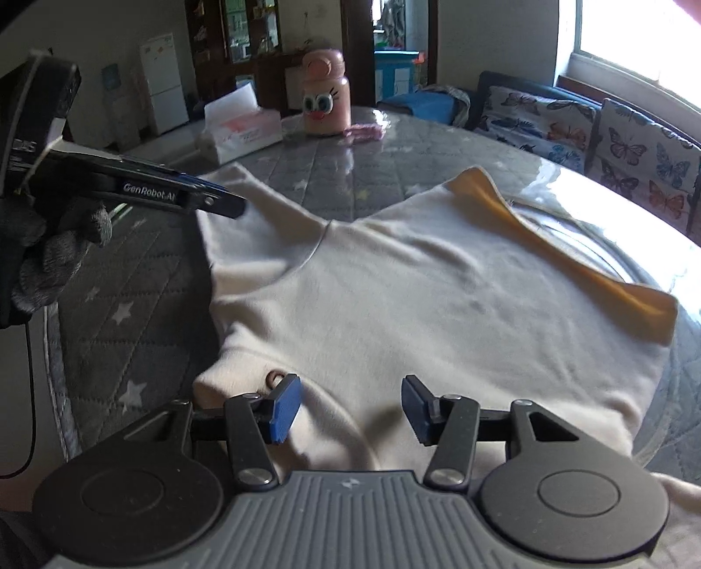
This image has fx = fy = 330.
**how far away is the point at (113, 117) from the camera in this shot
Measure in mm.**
3004 millimetres

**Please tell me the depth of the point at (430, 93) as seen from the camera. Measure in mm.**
1388 millimetres

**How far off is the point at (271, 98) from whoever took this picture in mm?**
2612 millimetres

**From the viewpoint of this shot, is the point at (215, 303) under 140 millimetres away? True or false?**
False

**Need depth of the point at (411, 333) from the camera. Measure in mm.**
205 millimetres

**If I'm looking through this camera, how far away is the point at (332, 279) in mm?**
233 millimetres

